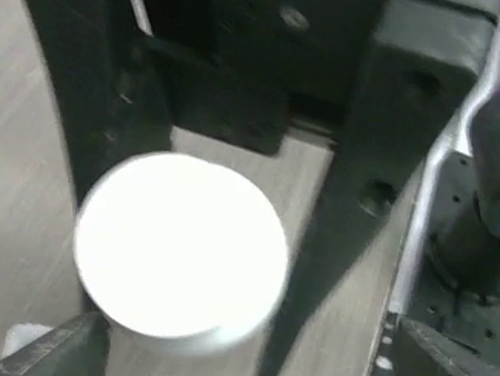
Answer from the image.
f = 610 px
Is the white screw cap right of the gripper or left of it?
left

